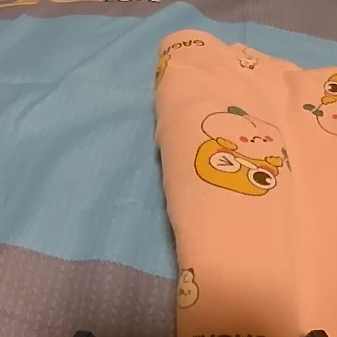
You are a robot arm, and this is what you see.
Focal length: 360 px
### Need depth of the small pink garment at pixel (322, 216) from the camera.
13.4 centimeters from the camera.

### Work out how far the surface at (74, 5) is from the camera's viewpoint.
It's roughly 34.7 centimeters from the lens.

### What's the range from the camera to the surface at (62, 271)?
Around 14.4 centimeters.

